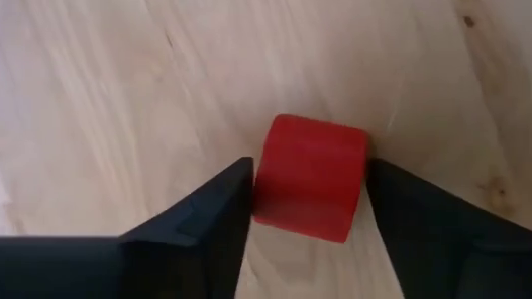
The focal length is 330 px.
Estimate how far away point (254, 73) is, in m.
0.11
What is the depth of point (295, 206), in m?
0.09
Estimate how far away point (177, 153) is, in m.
0.12
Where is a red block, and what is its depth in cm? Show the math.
Pixel: (309, 178)
Edges: (295, 232), (325, 122)
Apparent size = sqrt((325 - 295)^2 + (232 - 122)^2) = 114 px
Real size ≈ 3.4 cm
Distance = focal length * real size / apparent size = 330 * 3.4 / 114 = 9.8 cm
